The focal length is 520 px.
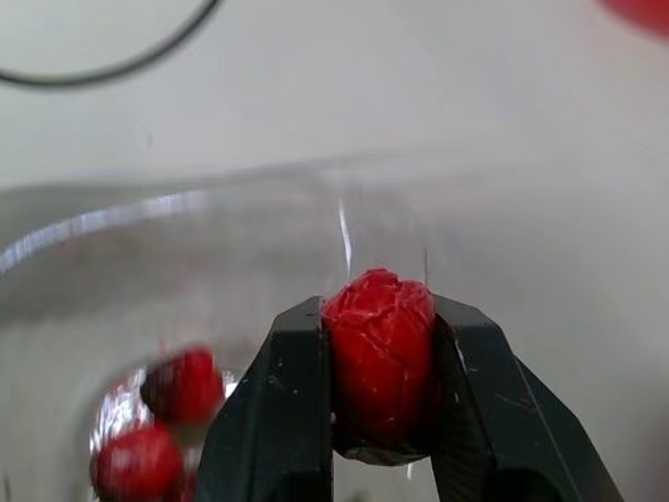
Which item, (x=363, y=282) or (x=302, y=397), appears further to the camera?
(x=363, y=282)

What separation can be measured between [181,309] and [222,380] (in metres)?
0.04

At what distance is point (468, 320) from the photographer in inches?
3.09

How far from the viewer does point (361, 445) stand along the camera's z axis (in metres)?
0.08

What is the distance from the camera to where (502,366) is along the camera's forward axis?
68 mm

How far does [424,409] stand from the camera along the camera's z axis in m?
0.08

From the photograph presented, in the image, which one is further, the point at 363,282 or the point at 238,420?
the point at 363,282

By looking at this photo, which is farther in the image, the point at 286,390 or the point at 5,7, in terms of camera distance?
the point at 5,7

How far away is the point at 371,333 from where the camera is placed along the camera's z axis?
7.6 centimetres

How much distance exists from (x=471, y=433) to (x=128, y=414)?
0.594ft

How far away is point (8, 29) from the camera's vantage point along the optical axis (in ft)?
1.26

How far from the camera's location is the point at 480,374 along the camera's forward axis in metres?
0.07

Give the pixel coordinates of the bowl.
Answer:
[44, 237]

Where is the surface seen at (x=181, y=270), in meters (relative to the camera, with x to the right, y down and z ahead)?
(-0.075, 0.010, 0.254)

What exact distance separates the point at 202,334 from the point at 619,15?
41.1 cm

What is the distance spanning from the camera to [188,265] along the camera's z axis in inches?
10.10

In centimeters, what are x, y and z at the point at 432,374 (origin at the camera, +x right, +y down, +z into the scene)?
(1.4, 1.8, 7.7)

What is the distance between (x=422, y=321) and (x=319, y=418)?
0.03 m
